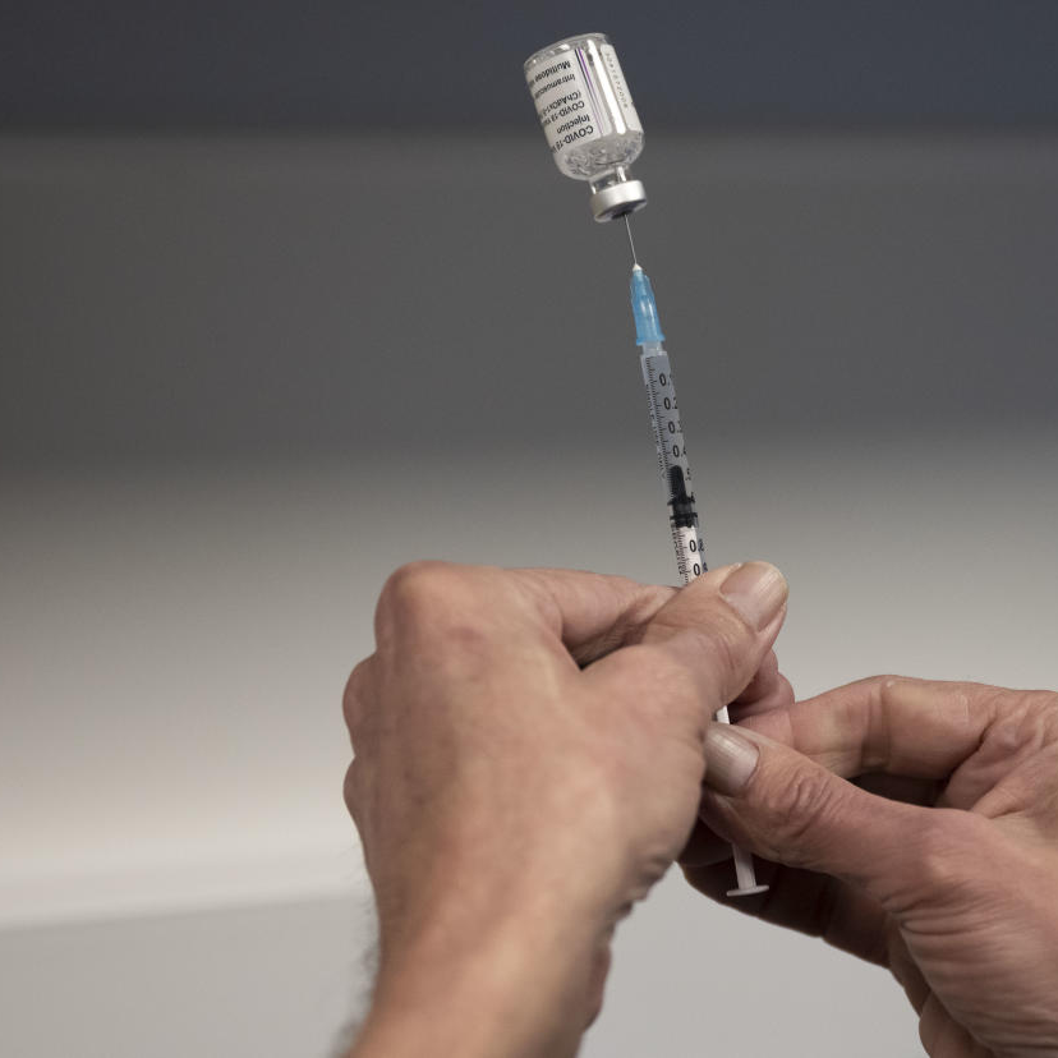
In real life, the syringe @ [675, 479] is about 7 inches long.
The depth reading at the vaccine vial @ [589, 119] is 17 inches.
